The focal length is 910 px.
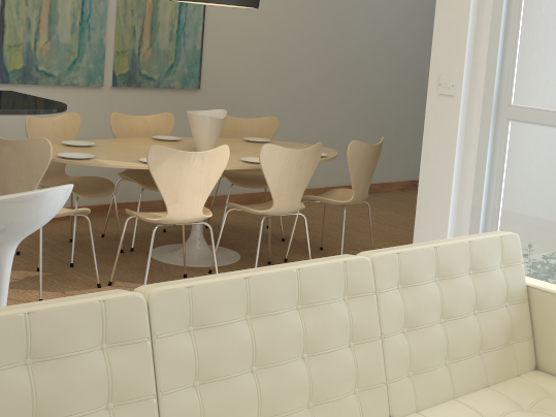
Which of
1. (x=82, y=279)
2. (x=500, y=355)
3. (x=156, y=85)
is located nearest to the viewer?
(x=500, y=355)

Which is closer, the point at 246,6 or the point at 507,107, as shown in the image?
the point at 507,107

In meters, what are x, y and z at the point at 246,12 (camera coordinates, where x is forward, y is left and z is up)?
(7.91, 0.28, 1.70)

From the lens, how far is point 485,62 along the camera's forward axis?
5.08 m

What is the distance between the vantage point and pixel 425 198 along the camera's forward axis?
5370 mm

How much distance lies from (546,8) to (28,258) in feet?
11.7

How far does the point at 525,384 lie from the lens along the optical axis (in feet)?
10.2

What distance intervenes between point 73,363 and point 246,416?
0.51 m

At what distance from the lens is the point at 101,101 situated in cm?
719

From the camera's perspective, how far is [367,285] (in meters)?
2.74

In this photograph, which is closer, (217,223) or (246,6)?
(246,6)

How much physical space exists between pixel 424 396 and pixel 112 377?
109 centimetres

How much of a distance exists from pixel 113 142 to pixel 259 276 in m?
4.01

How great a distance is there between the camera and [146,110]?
7.47 m

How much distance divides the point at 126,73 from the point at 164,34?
0.46 metres

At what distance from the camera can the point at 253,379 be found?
244cm

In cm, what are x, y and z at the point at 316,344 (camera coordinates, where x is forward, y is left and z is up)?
(259, -11, -38)

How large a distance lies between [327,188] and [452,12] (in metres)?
3.98

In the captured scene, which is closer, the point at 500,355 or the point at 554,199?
the point at 500,355

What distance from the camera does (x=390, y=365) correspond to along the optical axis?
2.77 meters

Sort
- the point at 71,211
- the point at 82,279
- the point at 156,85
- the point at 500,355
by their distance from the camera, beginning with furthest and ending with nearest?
the point at 156,85, the point at 82,279, the point at 71,211, the point at 500,355

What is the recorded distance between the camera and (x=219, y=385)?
2.36 meters

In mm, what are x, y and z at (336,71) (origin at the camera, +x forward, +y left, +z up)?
(8750, -567, 1320)
